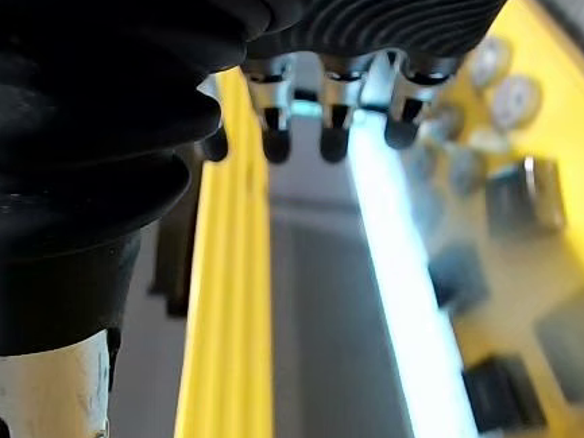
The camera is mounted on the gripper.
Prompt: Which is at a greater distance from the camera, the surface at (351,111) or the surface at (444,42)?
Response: the surface at (351,111)

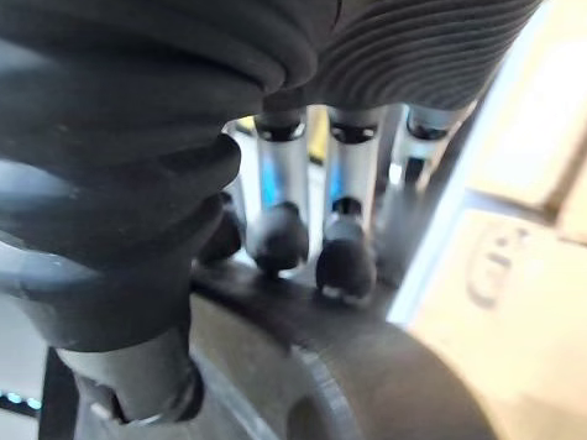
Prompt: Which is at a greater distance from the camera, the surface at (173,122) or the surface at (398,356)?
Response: the surface at (398,356)

